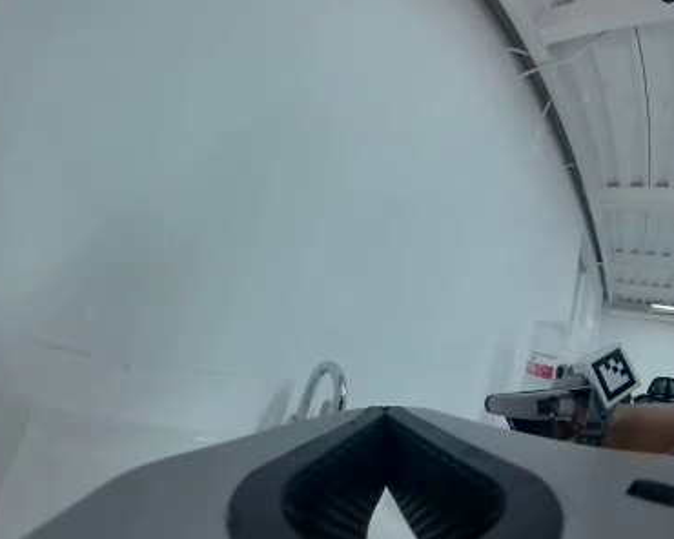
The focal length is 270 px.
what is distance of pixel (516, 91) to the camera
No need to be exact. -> roughly 121 cm
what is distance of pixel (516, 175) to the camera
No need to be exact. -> roughly 122 cm
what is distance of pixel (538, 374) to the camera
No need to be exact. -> roughly 94 cm
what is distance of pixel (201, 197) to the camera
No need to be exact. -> roughly 50 cm
